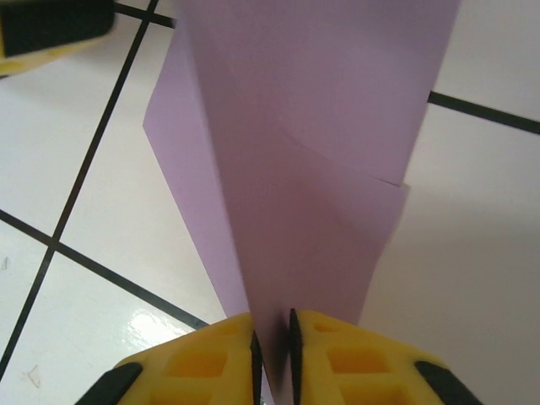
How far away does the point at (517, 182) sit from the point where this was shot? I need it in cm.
About 9.8 cm.

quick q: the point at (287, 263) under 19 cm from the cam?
Yep.

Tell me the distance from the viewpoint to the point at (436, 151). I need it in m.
About 0.104 m.

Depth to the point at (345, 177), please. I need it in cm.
About 10.6 cm.

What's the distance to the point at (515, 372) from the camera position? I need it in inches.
About 3.7 in.

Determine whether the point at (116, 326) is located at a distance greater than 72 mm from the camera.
Yep.

